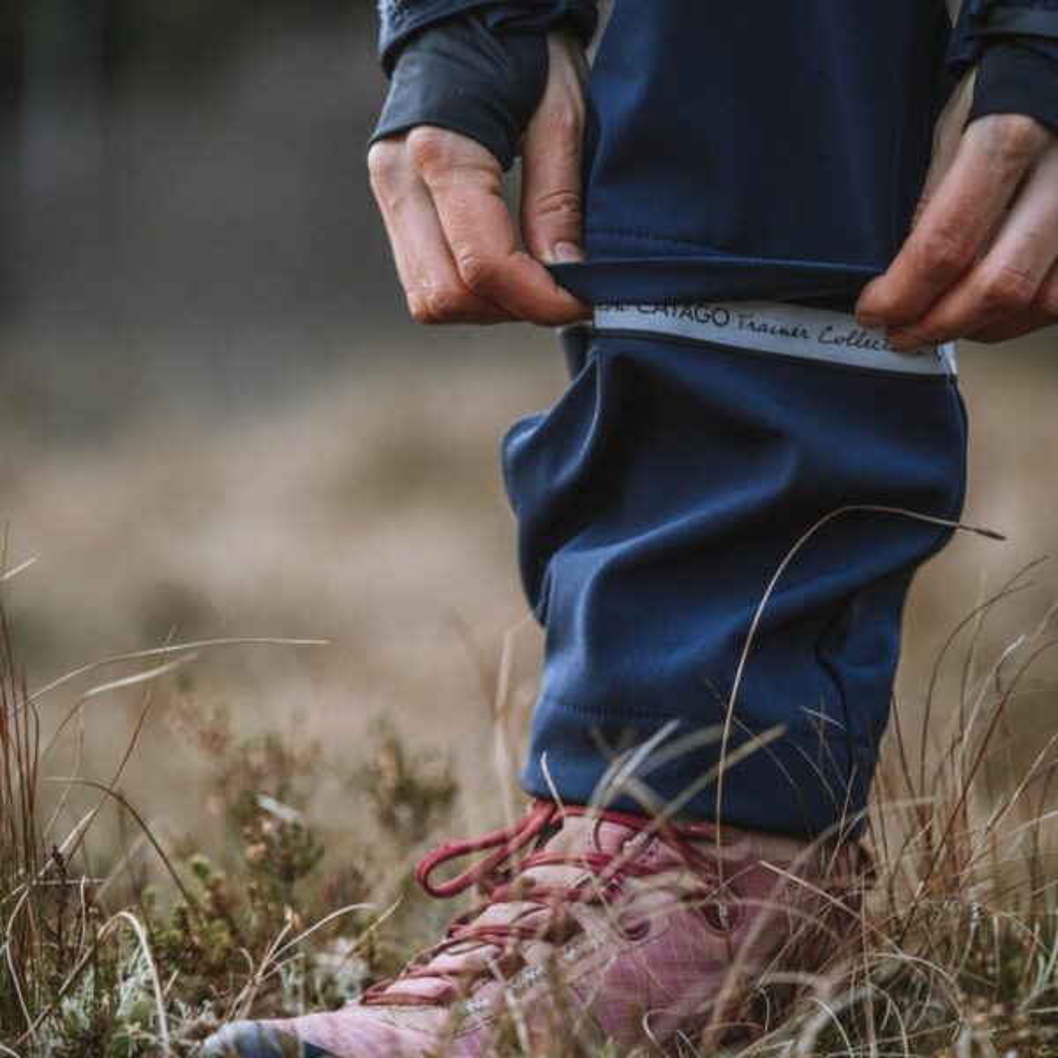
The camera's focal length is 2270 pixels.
please estimate depth for the navy blue trousers at (x=704, y=565)
Give it in mm. No need to be exact. Answer in JSON.
Answer:
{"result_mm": 964}
How far back from the lens is the point at (x=995, y=7)? Give it in mm. No need to be exact. Answer in JSON.
Answer:
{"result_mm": 934}
How far is the point at (x=947, y=279) from me, looking through this camera? Give it in mm. No need to be exact. Answer in JSON.
Answer:
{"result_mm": 932}
In the actual world, the navy blue trousers at (x=704, y=565) is how far from the point at (x=1002, y=237)? Give it in mm. No need to be exact. Answer in JSON.
Answer:
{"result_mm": 184}
If I'm looking through this camera, how far away is the point at (x=790, y=577)? Give it in mm. No need to be exact. Answer in JSON.
Answer:
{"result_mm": 959}
In this picture, how far from the camera is the point at (x=1002, y=237)? Give it in mm. No need to be exact. Answer in JSON.
Answer:
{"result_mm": 921}
